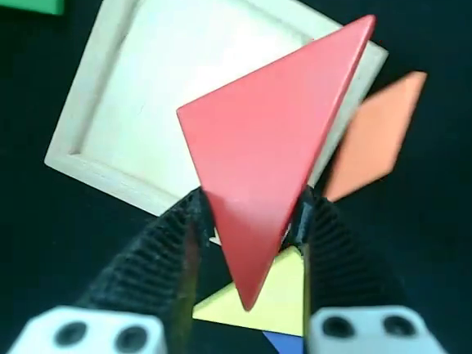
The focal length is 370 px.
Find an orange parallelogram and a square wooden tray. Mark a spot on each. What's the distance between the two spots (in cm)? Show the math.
Orange parallelogram: pixel (377, 137), depth: about 18.2 cm
Square wooden tray: pixel (98, 171), depth: about 18.4 cm
Gap across the image: about 13.8 cm
Depth gap = 18.4 - 18.2 = 0.2 cm
Distance = sqrt(gap across the image^2 + depth gap^2) = sqrt(13.8^2 + 0.2^2) = 13.8 cm
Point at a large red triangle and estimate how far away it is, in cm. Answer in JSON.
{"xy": [270, 153], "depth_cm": 12.0}
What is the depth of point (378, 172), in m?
0.188
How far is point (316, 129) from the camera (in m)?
0.114
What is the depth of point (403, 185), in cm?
19.3
